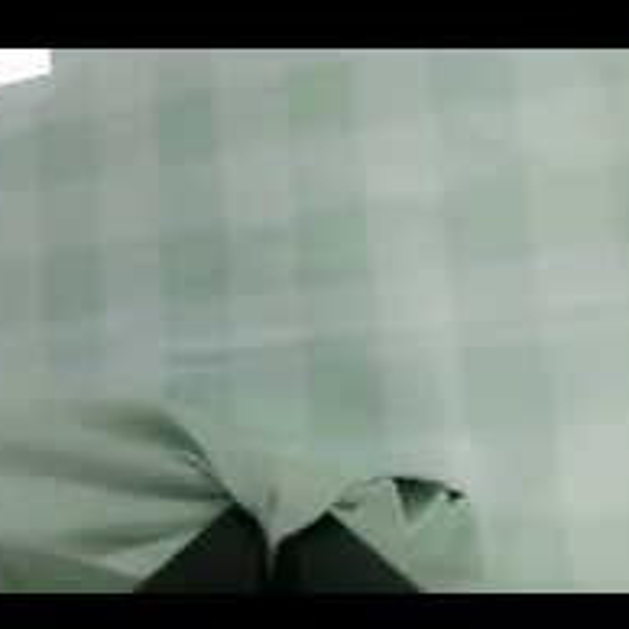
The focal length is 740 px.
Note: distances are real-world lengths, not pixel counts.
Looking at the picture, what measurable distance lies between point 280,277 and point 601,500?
0.20m

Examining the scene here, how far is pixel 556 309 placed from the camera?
37.9 centimetres

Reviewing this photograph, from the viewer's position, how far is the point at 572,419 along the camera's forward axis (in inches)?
14.52

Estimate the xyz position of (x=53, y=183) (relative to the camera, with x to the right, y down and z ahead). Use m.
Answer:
(-0.161, -0.081, 0.455)

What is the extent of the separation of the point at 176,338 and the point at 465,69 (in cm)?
21.3

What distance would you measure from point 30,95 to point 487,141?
28.0 cm

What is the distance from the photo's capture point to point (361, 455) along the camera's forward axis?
389 mm

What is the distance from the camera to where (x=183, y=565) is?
13.7 centimetres

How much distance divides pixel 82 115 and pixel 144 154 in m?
0.05

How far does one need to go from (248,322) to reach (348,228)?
7.6 centimetres

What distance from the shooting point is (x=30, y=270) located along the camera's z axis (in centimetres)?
45.2

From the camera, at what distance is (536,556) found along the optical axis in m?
0.36

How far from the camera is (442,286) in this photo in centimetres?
39.3

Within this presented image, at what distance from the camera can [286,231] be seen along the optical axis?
41.7 cm

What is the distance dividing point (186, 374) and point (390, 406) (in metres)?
0.12

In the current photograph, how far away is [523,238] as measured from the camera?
38.8 centimetres

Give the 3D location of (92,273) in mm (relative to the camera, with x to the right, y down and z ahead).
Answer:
(-134, -25, 442)

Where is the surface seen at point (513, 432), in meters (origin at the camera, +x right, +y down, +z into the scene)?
(0.099, 0.059, 0.374)
